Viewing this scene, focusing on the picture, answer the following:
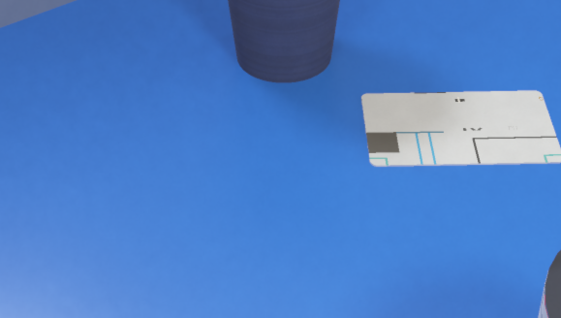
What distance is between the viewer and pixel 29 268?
457 mm

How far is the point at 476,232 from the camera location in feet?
1.551

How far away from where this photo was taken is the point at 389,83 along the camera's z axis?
0.555 meters

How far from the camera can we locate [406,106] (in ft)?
1.769

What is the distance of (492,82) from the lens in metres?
0.555

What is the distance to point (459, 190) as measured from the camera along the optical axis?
493mm

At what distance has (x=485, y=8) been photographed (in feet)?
1.995

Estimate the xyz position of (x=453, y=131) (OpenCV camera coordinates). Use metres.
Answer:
(0.079, -0.013, 0.524)

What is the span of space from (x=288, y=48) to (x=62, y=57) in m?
0.118

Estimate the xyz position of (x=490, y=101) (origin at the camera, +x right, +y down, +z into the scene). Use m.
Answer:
(0.099, -0.027, 0.542)

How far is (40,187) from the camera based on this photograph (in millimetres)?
496
